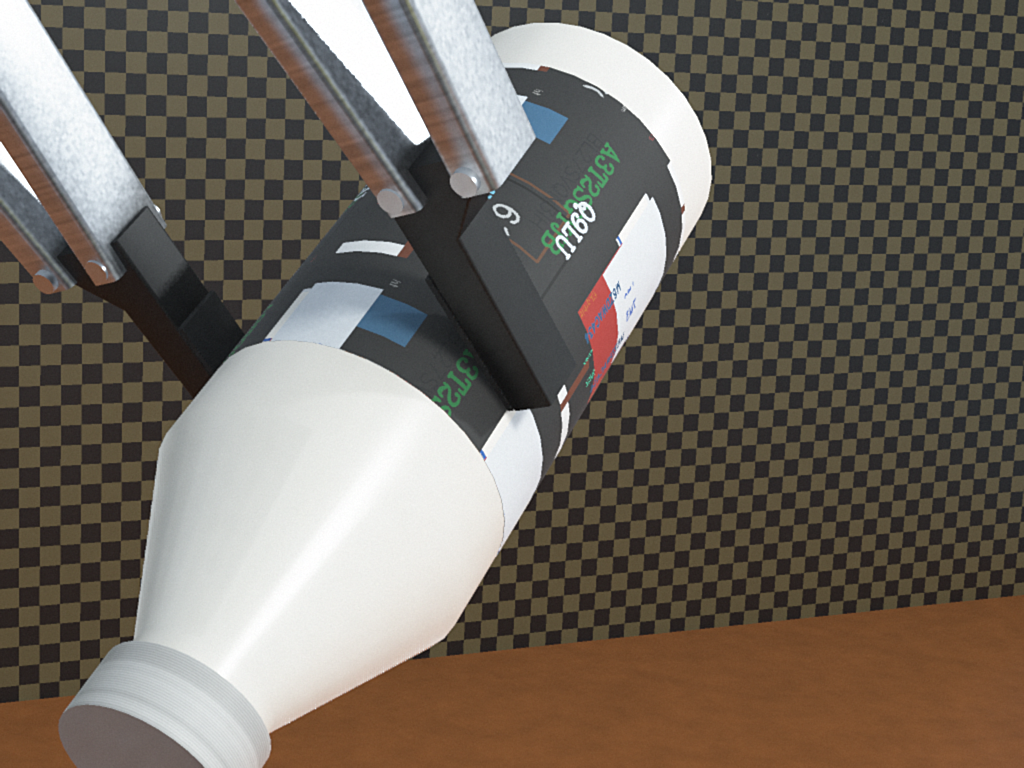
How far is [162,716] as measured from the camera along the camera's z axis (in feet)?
0.931

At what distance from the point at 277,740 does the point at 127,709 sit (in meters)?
2.763

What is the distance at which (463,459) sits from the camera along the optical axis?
1.038 feet

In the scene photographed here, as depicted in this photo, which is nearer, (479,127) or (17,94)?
(479,127)

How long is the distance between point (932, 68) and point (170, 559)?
3.486 meters

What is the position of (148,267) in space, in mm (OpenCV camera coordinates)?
(-65, -21, 347)

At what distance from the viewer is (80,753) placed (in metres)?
0.299

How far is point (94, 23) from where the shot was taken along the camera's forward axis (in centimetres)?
294.6

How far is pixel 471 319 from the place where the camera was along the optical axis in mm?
315

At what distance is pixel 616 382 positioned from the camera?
3.461 m

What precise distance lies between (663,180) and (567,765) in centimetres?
264.2

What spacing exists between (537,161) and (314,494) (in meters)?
0.086

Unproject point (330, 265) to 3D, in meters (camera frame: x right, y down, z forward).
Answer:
(-0.032, -0.021, 0.337)

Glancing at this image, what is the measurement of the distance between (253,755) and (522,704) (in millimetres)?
2938

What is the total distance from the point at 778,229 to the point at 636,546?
0.639 m

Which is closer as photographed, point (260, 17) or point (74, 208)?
point (260, 17)

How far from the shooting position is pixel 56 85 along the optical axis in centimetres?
33.4

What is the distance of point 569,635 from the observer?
11.545 ft

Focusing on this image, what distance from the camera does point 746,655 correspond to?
3.500 m

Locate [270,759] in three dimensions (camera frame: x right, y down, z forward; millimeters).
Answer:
(-364, 566, 2906)

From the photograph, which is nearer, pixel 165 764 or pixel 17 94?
pixel 165 764
